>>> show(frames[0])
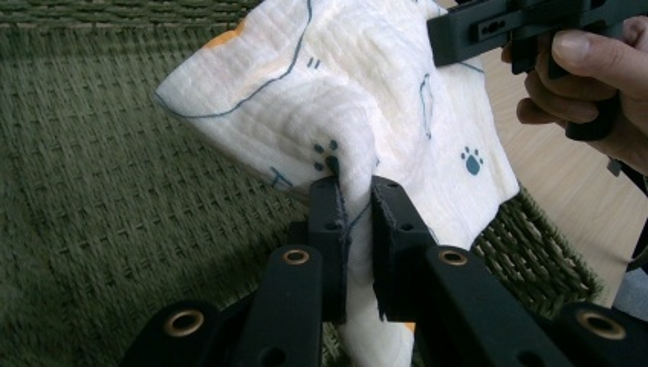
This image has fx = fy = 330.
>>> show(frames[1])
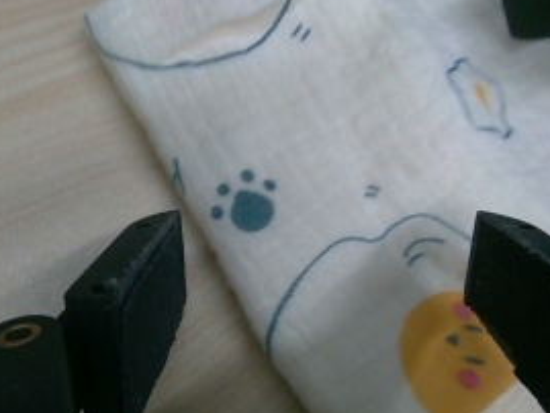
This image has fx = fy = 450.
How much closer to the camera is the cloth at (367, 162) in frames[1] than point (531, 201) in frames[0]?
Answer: 9.5 cm
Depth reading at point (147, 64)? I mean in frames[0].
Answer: 29.3 cm
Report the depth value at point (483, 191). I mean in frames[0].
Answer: 17.8 cm
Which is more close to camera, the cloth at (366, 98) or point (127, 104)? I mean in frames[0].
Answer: the cloth at (366, 98)
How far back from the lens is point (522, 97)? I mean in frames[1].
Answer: 14.3 cm
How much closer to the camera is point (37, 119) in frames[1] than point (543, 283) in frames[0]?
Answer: 10.6 cm
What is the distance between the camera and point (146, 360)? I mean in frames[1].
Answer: 7.1 cm
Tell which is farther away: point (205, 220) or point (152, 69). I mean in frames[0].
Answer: point (152, 69)
